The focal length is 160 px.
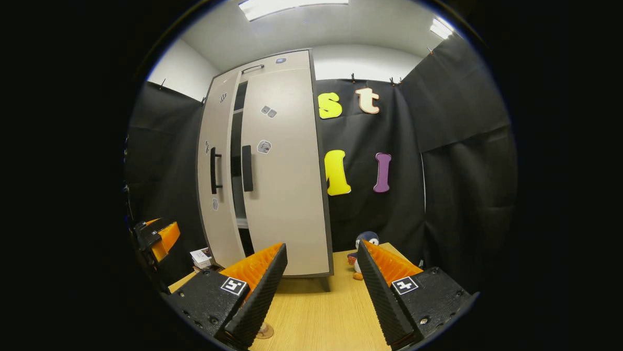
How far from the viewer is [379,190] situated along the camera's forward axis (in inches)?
41.92

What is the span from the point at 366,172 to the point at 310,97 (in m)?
0.775

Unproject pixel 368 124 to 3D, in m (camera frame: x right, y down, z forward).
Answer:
(0.430, -0.462, 1.104)

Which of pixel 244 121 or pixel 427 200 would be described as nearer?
pixel 244 121

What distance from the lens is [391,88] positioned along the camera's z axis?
1.143 m

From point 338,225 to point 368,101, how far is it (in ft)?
3.849

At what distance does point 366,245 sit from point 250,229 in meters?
0.401

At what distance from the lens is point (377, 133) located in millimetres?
1115

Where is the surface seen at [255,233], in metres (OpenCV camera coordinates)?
(-0.174, 0.197, 0.430)

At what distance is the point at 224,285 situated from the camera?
2.22 inches

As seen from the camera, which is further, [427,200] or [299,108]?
[427,200]

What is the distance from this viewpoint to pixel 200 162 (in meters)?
0.498

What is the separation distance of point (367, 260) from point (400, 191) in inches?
45.10

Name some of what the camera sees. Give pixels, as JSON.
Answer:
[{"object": "small white box", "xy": [201, 258]}]

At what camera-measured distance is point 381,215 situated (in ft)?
3.438

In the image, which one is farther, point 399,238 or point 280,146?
point 399,238

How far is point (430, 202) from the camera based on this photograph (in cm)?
94.3

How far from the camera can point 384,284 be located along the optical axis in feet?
0.215
